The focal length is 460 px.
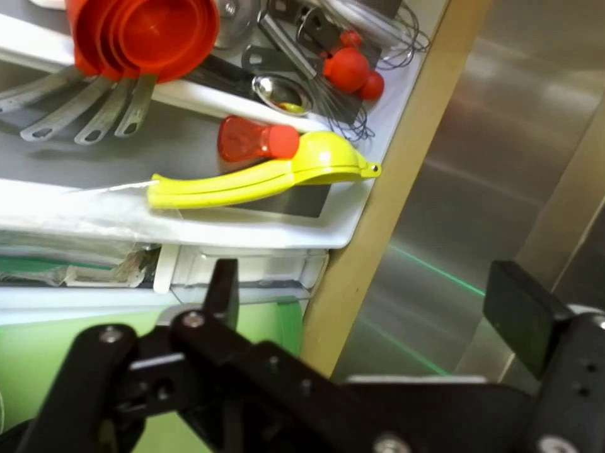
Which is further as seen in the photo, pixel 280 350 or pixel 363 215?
pixel 363 215

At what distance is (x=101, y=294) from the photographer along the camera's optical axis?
402 mm

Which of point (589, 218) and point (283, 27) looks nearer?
point (589, 218)

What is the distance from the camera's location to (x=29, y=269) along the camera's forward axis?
35.7 cm

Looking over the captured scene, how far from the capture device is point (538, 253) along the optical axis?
20.7 cm

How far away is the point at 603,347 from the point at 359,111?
17.10 inches

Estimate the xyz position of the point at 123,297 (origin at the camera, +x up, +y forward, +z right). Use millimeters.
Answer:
(-65, 412, -164)

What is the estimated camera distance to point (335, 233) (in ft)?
1.769

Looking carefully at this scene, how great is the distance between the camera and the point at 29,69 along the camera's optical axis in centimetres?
30.3

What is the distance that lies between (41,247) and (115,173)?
83 millimetres

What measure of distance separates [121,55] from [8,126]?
0.101 m

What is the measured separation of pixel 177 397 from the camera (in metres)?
0.114

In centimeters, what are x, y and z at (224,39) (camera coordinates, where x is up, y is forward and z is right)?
(15.9, 39.1, -6.7)

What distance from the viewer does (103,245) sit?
0.368m

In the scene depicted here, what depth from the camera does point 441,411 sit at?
9.0 cm

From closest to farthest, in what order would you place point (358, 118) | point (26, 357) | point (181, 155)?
point (26, 357)
point (181, 155)
point (358, 118)

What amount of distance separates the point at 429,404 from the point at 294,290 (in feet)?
1.452
